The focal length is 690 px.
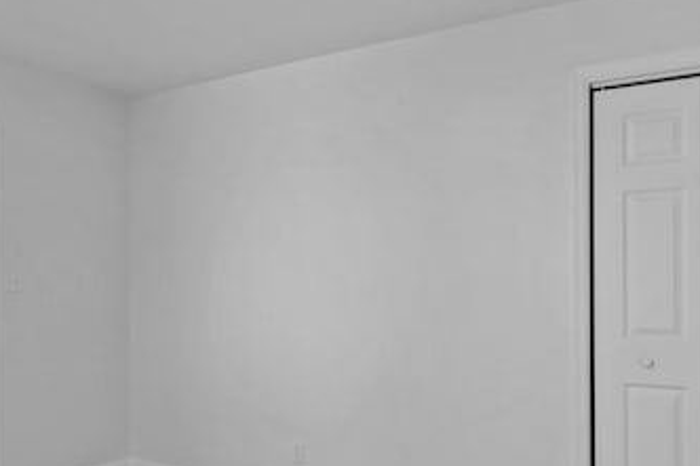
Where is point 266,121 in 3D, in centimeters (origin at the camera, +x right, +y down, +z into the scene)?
(-49, -63, 399)

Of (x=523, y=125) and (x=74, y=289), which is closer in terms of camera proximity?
(x=523, y=125)

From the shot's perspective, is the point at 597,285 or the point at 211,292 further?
the point at 211,292

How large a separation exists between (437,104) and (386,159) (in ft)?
1.19

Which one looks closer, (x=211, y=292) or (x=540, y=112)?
(x=540, y=112)

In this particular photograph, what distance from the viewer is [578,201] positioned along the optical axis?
312 centimetres

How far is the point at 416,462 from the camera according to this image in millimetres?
3408

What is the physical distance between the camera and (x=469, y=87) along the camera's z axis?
3.42m

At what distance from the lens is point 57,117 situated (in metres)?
3.98

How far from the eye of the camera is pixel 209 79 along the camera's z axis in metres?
4.15

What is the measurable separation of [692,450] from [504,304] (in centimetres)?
94

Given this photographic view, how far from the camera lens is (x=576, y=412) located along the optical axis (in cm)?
307

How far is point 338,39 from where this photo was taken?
3566 millimetres

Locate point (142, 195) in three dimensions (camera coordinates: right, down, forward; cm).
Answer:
(-136, -24, 441)

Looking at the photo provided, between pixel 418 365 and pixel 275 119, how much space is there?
63.1 inches

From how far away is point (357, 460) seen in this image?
357 centimetres

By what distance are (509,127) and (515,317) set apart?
875mm

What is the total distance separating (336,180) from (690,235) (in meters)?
1.67

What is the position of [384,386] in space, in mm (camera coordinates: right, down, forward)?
(171, 797, 3532)

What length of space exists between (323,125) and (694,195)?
5.88 feet

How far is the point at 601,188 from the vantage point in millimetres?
3150
